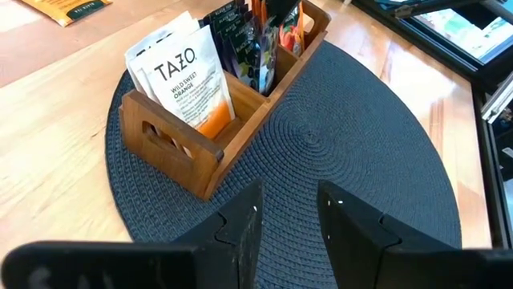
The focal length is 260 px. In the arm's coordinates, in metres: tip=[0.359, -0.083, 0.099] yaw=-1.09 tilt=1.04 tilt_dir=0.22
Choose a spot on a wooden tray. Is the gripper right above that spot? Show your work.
Wooden tray: at (198, 172)
Going straight down, the gripper lands at: (216, 251)
Error right in the picture ≈ -0.027 m
Error up in the picture ≈ 0.040 m
Picture right, in the arm's axes = (cos(yaw), sin(yaw)) = (cos(-1.09), sin(-1.09)) = (0.462, -0.887)
Picture up, in the arm's axes = (-sin(yaw), cos(yaw)) = (0.887, 0.462)
Move = error right × picture right + error up × picture up = -0.027 × (0.462, -0.887) + 0.040 × (0.887, 0.462) = (0.023, 0.042) m
New position = tip + move = (0.359, -0.083) + (0.023, 0.042) = (0.382, -0.041) m
Distance to move = √(0.023² + 0.042²) = 0.048 m
Lined up (within 0.02 m)? 0.048 ≥ 0.02, so no
